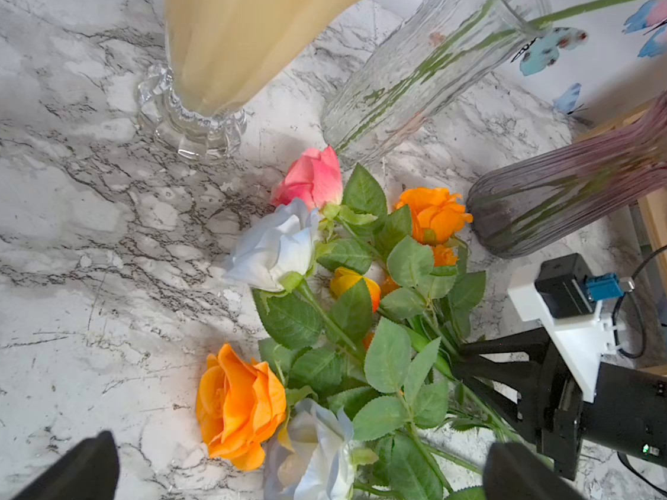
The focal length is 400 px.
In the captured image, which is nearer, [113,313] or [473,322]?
[113,313]

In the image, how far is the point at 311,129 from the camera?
0.392 m

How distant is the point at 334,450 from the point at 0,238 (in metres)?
0.241

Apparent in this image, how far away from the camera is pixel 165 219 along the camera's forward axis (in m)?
0.285

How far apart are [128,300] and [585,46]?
2.345ft

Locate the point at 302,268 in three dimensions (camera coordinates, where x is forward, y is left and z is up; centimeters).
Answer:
(27.6, 2.3, -1.2)

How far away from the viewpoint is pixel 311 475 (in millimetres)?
251

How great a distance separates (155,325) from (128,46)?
0.211 m

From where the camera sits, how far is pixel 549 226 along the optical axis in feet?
1.433

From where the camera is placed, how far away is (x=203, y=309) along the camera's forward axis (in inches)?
11.23

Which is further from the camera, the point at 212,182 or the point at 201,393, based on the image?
the point at 212,182

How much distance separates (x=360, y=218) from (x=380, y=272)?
0.061 meters

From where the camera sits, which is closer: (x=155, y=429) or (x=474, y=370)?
(x=155, y=429)

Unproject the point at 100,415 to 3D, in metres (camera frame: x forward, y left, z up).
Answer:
(0.236, 0.144, -0.095)

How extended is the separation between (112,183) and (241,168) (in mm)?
103

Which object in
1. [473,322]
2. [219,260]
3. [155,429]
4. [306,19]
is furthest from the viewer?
[473,322]

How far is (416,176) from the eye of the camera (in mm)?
462

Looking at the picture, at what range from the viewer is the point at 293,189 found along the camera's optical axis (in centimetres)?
30.9

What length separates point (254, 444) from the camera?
0.250 m

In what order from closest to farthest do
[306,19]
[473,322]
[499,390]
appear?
[306,19], [499,390], [473,322]

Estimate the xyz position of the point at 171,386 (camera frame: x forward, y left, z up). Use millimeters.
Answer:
(261, 109, -86)

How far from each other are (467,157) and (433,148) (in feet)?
0.198

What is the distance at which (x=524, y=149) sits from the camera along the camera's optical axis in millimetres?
617
